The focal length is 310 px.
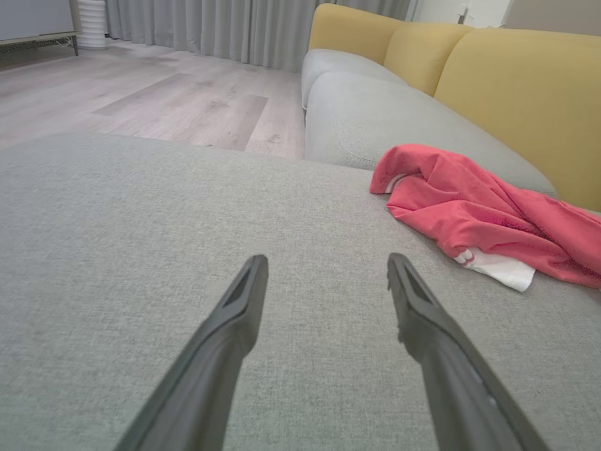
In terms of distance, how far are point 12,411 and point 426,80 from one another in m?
1.881

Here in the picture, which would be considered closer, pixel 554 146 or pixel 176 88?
pixel 554 146

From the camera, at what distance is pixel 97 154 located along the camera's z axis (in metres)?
0.366

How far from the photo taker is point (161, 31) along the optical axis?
10.860 feet

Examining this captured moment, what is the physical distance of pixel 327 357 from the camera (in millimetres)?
179

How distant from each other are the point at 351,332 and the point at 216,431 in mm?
143

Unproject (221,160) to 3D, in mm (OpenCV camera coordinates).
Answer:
(-97, -81, 395)

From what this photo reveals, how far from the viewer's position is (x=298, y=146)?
1567mm

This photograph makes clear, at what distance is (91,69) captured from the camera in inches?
85.21

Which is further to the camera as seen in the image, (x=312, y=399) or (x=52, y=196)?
(x=52, y=196)

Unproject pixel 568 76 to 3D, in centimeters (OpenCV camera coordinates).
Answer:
(69.7, -39.2, 73.3)

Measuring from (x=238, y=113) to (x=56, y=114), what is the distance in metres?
0.856

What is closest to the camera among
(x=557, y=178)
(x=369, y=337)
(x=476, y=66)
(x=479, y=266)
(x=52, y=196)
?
(x=369, y=337)

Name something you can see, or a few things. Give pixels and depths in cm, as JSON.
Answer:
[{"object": "yellow backrest", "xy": [583, 106], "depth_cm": 67.3}]

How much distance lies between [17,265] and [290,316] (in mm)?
184

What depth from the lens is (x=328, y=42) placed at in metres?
2.567

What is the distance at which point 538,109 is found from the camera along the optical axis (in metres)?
0.814

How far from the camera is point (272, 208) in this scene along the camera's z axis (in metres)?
0.300
